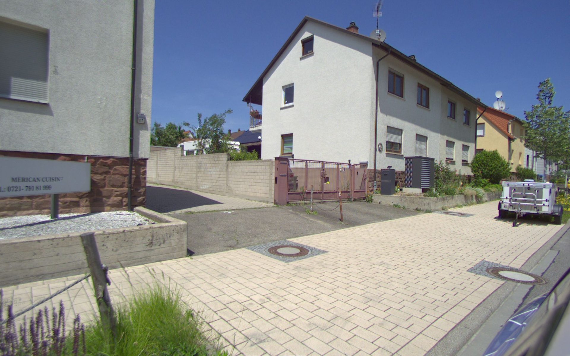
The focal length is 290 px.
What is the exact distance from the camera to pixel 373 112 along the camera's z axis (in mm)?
13905

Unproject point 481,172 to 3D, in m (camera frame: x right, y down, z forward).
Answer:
(12.61, -0.12, 18.52)

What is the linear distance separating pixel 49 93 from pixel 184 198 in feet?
20.6

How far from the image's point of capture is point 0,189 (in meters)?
4.40

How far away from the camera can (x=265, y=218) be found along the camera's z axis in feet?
26.8

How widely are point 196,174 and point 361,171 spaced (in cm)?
833

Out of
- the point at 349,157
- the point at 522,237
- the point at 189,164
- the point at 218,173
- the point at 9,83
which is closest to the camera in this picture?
the point at 9,83

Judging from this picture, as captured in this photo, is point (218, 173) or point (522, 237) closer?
point (522, 237)

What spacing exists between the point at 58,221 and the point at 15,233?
3.30 ft

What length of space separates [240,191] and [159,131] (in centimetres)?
2375

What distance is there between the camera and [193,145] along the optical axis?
16.9 metres

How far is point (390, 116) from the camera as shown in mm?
14994

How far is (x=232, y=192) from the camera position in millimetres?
12639

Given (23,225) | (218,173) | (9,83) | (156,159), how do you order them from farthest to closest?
(156,159) → (218,173) → (9,83) → (23,225)

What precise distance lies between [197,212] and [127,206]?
5.64 feet

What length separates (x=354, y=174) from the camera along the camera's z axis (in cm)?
1318

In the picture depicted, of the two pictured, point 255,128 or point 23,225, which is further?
point 255,128

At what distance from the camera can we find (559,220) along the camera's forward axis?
381 inches

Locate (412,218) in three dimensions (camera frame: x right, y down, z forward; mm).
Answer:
(4362, 1399, 9814)

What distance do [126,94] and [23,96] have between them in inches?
73.2

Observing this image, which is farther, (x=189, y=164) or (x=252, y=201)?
(x=189, y=164)

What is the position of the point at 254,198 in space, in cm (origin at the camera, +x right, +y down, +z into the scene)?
(-103, 89, 1143)

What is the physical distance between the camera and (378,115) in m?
14.2
